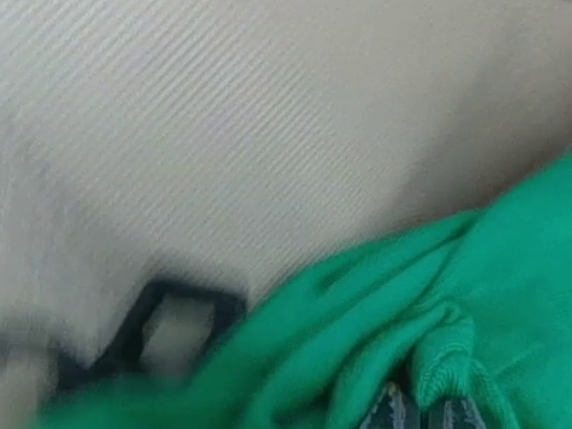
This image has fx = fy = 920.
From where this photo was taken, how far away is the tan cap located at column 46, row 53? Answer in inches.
7.9
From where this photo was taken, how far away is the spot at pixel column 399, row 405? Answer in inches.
5.1
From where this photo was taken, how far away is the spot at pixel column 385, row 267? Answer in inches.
6.7
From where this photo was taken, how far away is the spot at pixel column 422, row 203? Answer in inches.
7.9
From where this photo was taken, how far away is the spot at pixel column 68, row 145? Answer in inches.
8.0
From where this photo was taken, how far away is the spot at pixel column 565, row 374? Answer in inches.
6.5
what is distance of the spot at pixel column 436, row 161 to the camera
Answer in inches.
7.9
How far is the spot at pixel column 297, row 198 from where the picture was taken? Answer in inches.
7.9
